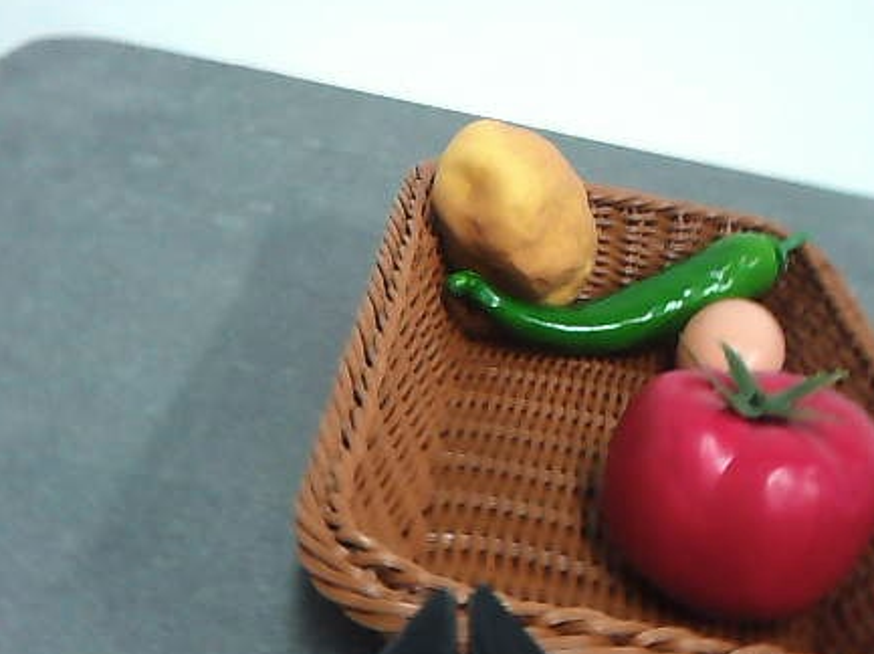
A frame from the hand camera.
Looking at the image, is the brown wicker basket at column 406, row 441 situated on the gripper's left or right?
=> left
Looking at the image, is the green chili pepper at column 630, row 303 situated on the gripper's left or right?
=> right
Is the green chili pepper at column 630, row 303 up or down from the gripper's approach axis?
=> down
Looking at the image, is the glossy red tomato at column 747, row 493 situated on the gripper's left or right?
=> right
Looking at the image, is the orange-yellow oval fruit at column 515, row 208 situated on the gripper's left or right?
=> right
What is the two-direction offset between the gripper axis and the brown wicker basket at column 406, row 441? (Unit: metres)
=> left: 0.020; down: 0.047
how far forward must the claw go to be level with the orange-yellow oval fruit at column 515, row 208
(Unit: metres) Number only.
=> 0.255
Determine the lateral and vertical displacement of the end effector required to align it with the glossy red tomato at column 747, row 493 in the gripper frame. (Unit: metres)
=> right: 0.076; down: 0.042
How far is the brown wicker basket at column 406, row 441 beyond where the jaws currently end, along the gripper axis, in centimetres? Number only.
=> 16.7
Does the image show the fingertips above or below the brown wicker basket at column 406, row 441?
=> below
